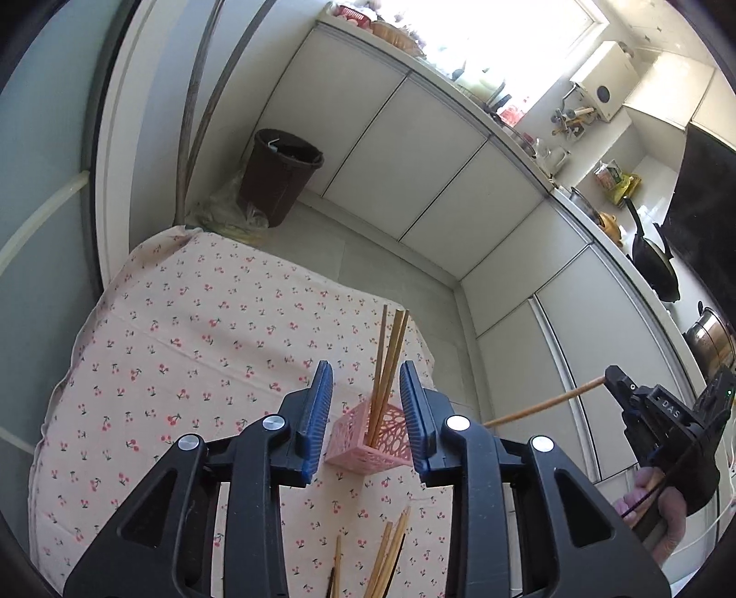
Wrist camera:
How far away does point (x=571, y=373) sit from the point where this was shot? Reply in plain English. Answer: 694 millimeters, roughly.
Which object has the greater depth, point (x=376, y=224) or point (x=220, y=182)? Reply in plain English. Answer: I think point (x=376, y=224).
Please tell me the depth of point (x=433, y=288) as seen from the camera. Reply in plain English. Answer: Looks like 1401 millimeters.
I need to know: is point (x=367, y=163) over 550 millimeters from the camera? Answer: Yes.
